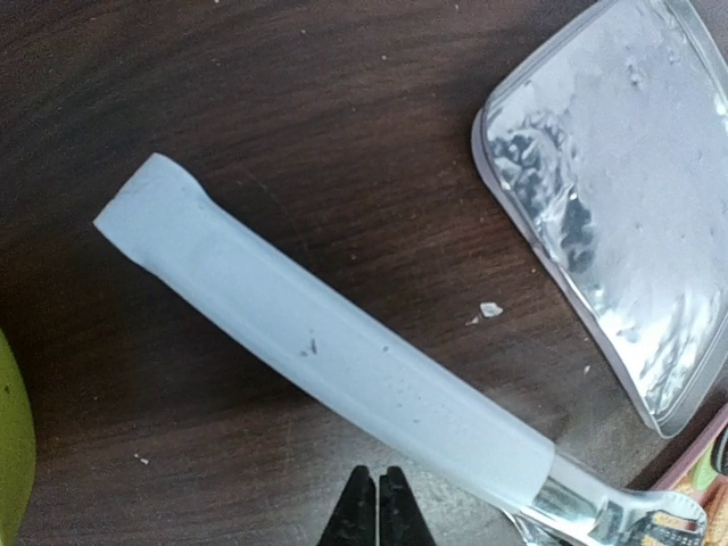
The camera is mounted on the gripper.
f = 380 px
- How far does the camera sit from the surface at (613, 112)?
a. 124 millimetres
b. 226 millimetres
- a. 124 millimetres
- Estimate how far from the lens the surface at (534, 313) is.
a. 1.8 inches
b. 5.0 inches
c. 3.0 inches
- b. 5.0 inches
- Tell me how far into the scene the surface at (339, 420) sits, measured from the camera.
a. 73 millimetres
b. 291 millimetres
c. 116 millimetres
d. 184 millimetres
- c. 116 millimetres
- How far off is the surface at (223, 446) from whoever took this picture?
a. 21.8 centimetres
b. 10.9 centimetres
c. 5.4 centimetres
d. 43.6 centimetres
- b. 10.9 centimetres
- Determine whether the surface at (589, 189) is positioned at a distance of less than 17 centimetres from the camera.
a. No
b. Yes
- b. Yes
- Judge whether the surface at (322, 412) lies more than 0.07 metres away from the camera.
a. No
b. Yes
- b. Yes
